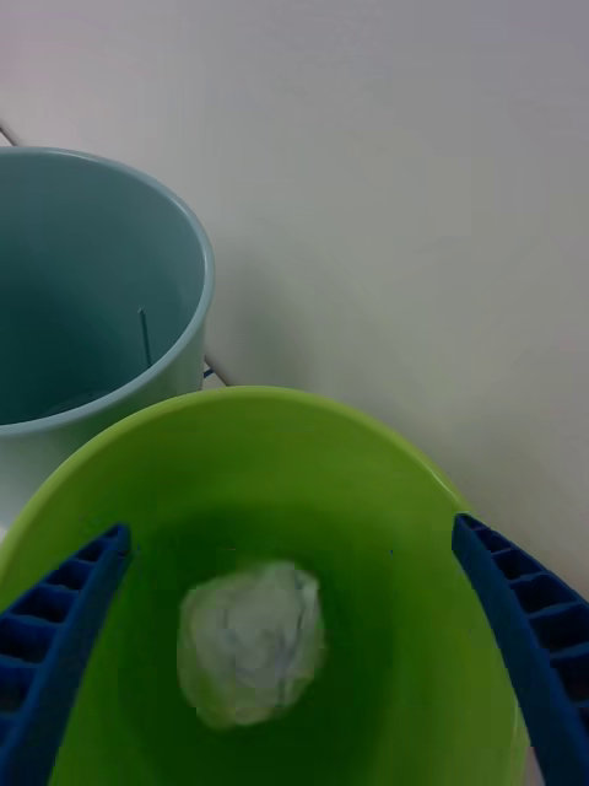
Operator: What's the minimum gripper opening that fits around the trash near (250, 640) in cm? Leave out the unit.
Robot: 8.2
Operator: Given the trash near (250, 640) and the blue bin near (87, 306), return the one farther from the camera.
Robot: blue bin
